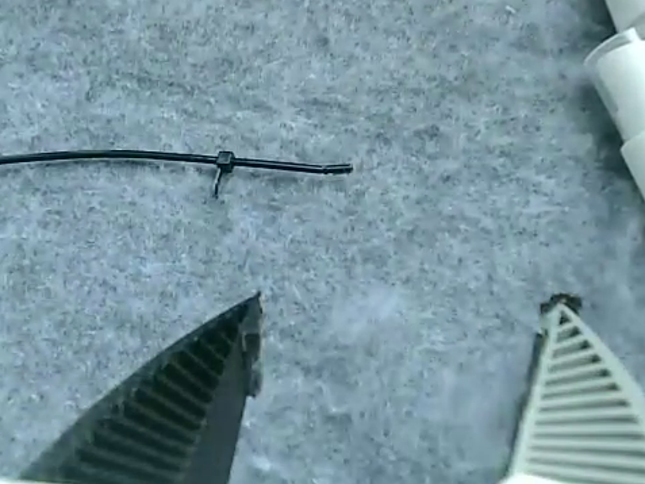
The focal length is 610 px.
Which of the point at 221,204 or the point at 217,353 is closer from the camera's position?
the point at 217,353

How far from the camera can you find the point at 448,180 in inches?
6.39

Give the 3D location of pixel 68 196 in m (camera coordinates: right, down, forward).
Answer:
(-0.072, -0.013, 0.169)

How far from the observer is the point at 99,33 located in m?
0.177

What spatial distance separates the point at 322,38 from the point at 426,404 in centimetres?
10.2

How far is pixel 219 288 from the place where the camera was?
0.530 feet

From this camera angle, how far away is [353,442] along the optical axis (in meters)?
0.152

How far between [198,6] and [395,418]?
127 mm

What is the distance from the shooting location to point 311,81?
170mm

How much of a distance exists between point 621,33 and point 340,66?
0.069 m

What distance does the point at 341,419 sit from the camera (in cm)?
15.3

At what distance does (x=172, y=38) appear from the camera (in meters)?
0.175

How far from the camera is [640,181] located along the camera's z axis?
15.0cm

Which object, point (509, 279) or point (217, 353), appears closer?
point (217, 353)

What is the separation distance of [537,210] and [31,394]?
141mm

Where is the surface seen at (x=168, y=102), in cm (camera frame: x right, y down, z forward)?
(-4.4, -4.0, 17.2)
